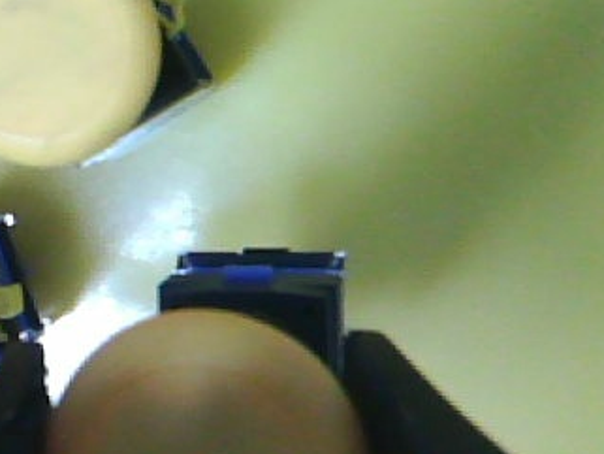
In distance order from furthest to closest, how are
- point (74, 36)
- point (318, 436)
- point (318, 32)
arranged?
point (318, 32) > point (74, 36) > point (318, 436)

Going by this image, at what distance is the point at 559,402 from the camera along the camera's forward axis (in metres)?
0.225

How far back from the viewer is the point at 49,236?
0.223 meters

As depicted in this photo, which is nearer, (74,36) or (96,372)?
(96,372)

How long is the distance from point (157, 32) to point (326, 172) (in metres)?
0.080

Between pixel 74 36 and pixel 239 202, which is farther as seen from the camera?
pixel 239 202

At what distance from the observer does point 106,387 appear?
9.5 centimetres

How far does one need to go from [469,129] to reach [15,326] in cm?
11.2

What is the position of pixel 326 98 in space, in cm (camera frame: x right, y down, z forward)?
(0.6, -3.0, 22.0)

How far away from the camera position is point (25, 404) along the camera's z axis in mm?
94

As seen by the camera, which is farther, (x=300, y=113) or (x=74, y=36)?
(x=300, y=113)

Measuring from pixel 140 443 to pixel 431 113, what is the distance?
0.468 ft

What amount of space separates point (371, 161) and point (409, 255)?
0.024 m

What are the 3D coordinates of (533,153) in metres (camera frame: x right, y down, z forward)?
(0.053, -0.017, 0.221)

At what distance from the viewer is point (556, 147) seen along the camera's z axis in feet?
0.723

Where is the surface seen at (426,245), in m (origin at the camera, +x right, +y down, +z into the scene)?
(0.029, 0.004, 0.223)

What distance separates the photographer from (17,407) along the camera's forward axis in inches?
3.66

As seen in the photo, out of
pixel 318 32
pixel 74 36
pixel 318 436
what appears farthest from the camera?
pixel 318 32

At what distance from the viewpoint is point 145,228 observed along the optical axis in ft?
0.732

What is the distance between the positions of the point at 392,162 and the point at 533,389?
0.061 m

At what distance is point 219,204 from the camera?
0.223 meters

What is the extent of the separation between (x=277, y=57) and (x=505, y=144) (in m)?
0.056

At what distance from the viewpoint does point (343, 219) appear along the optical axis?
8.76 inches
